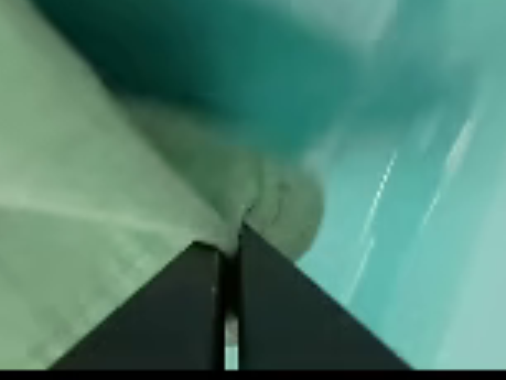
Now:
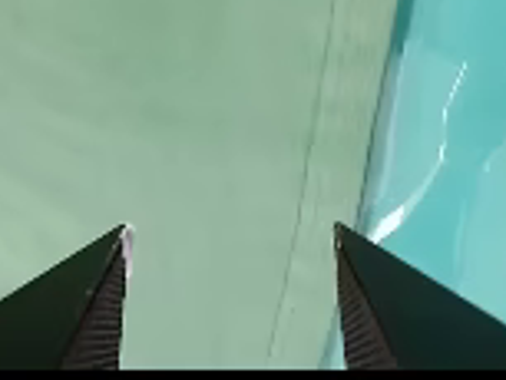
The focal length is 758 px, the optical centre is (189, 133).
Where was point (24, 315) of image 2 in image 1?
on the gripper
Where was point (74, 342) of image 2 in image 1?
on the gripper
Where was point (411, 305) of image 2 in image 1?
on the gripper
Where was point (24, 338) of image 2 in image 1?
on the gripper
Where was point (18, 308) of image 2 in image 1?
on the gripper
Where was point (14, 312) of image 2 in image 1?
on the gripper
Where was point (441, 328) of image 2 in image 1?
on the gripper
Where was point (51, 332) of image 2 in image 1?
on the gripper
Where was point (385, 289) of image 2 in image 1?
on the gripper
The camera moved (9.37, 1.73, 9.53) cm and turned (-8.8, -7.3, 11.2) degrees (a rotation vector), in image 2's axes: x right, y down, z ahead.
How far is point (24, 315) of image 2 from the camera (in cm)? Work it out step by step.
In image 1: it moves with the camera, so can't triangulate
Depth ≈ 12.0 cm
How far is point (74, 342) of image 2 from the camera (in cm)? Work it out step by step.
In image 1: it moves with the camera, so can't triangulate
Depth ≈ 12.6 cm
